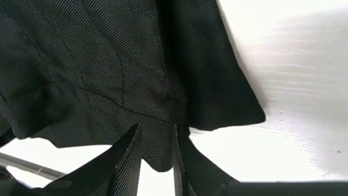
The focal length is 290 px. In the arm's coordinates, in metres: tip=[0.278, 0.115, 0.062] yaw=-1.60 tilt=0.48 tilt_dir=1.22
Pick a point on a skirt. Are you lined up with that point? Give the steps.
Skirt: at (65, 26)
Going straight down, the gripper lands at: (188, 84)
Offset right in the picture ≈ -0.078 m
Offset up in the picture ≈ 0.026 m
Picture right, in the arm's axes = (cos(yaw), sin(yaw)) = (cos(-1.60), sin(-1.60)) = (-0.029, -1.000)
Picture up, in the arm's axes = (-sin(yaw), cos(yaw)) = (1.000, -0.029)
Move = offset right × picture right + offset up × picture up = -0.078 × (-0.029, -1.000) + 0.026 × (1.000, -0.029) = (0.028, 0.077) m
New position = tip + move = (0.278, 0.115) + (0.028, 0.077) = (0.306, 0.192) m
Distance to move = √(0.028² + 0.077²) = 0.082 m
Lined up (within 0.02 m)? 0.082 ≥ 0.02, so no
